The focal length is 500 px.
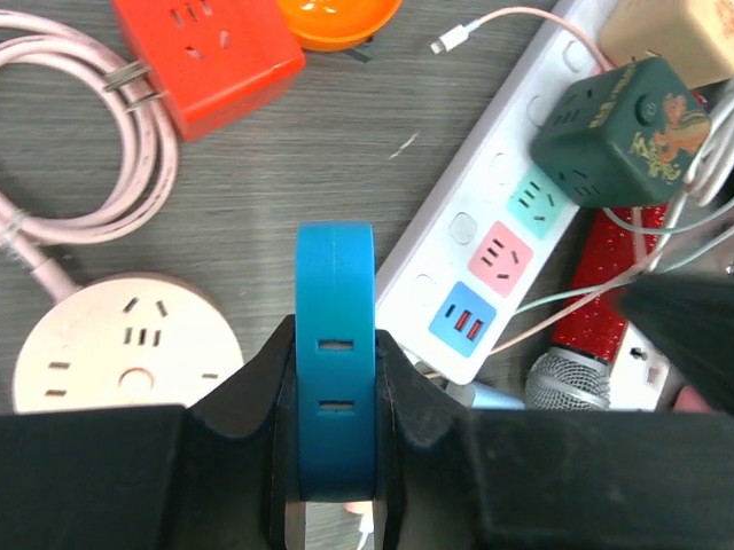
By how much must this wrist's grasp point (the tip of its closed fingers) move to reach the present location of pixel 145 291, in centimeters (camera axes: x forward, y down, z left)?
(7.7, -1.1, 9.5)

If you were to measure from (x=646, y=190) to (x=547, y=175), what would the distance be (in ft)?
0.20

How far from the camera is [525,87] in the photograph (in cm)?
28.6

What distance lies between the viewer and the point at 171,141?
24.0 centimetres

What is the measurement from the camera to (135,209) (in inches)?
9.58

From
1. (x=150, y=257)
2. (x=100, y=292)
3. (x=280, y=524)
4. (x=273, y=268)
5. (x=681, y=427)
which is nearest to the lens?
(x=681, y=427)

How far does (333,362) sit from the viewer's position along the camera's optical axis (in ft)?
0.33

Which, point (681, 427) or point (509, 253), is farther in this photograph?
point (509, 253)

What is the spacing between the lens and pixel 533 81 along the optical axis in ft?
0.94

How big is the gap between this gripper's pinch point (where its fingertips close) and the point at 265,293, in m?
0.13

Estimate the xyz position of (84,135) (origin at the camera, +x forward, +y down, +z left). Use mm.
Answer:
(236, -68, 138)

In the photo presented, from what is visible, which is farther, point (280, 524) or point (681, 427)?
point (280, 524)

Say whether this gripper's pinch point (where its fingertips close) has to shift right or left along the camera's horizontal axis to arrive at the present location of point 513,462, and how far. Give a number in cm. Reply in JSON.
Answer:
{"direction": "right", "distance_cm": 1.9}

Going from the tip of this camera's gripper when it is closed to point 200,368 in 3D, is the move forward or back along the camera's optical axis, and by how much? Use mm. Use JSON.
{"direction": "forward", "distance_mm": 88}

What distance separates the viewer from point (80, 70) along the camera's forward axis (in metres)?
0.23

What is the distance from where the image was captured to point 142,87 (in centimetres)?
23.4

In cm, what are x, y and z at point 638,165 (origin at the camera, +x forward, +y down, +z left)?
(24.2, -5.3, -13.1)

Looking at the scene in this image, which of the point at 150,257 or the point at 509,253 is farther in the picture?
the point at 509,253

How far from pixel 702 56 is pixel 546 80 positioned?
0.251 ft

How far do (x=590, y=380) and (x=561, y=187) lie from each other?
117 mm

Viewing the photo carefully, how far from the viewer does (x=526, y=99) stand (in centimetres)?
28.6

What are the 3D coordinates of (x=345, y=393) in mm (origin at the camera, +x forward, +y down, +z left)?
(101, 24, 4)

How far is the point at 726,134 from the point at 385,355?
334 mm

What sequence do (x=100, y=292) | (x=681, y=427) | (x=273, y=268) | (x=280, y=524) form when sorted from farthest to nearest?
1. (x=273, y=268)
2. (x=100, y=292)
3. (x=280, y=524)
4. (x=681, y=427)

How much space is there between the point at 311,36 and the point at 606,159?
0.514ft

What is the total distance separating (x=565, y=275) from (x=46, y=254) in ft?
1.03

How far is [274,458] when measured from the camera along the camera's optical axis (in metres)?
0.08
